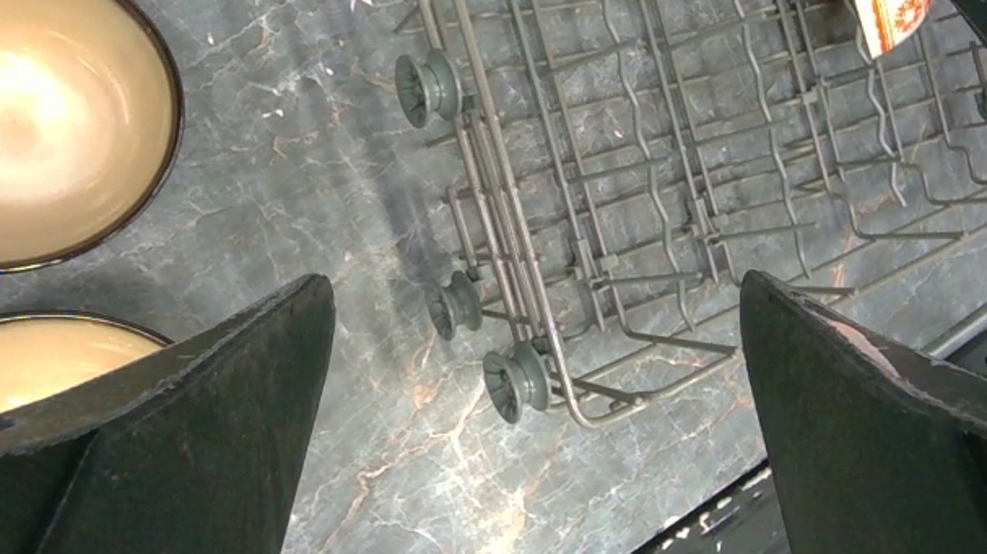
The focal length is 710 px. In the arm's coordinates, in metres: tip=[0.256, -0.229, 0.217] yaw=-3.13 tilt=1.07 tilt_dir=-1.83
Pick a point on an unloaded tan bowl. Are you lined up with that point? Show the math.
Unloaded tan bowl: pixel (12, 86)
Spot straight below the gripper: (342, 289)
Offset right in the picture ≈ -0.132 m
Offset up in the picture ≈ 0.079 m
Picture right, in the arm's axes = (cos(yaw), sin(yaw)) = (cos(-3.13), sin(-3.13)) = (-1.000, -0.012)
Picture up, in the arm's axes = (-sin(yaw), cos(yaw)) = (0.012, -1.000)
Move = offset right × picture right + offset up × picture up = -0.132 × (-1.000, -0.012) + 0.079 × (0.012, -1.000) = (0.133, -0.077) m
Goal = tip + move = (0.256, -0.229) + (0.133, -0.077) = (0.389, -0.306) m
Distance to move = √(0.133² + (-0.077)²) = 0.154 m
Lined up (within 0.02 m)? 0.154 ≥ 0.02, so no
